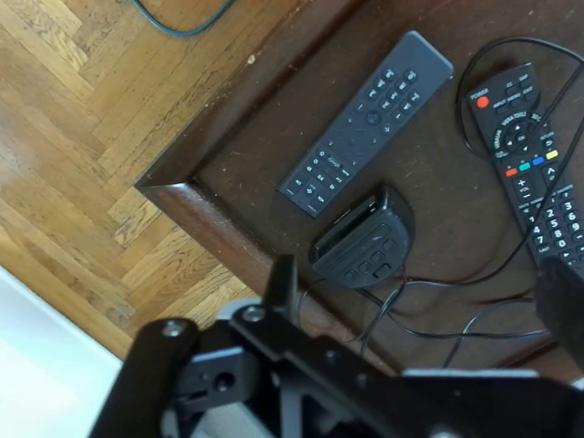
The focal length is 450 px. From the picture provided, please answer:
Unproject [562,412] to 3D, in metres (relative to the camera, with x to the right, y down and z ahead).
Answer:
(0.051, 0.037, 0.080)

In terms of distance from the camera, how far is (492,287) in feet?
1.38

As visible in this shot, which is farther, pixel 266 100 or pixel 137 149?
pixel 137 149

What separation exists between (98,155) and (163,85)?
0.947ft

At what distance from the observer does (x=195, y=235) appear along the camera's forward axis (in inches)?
16.63

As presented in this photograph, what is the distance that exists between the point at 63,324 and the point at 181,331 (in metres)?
1.62

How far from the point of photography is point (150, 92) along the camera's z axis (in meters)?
1.13

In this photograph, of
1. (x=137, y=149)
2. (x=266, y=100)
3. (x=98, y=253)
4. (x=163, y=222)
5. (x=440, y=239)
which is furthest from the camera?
(x=98, y=253)

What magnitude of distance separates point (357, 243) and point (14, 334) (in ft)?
4.54

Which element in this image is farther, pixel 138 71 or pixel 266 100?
pixel 138 71

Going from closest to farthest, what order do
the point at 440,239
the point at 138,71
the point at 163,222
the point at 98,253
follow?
the point at 440,239
the point at 138,71
the point at 163,222
the point at 98,253

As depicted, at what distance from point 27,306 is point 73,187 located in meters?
0.46

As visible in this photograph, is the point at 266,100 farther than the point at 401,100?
Yes

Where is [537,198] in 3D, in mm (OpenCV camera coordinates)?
(200, -17, 349)

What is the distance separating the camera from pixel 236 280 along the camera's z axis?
4.426ft

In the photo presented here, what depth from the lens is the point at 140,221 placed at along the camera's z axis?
1.32m

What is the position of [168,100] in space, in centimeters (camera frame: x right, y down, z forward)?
(-30.1, -29.0, 112.8)

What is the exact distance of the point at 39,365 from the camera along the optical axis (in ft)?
4.58

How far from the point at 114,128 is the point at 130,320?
0.64 m

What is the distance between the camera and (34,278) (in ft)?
4.90

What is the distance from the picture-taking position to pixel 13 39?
1.14 meters

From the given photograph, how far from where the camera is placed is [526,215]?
1.172 feet

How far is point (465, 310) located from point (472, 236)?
8.5 centimetres
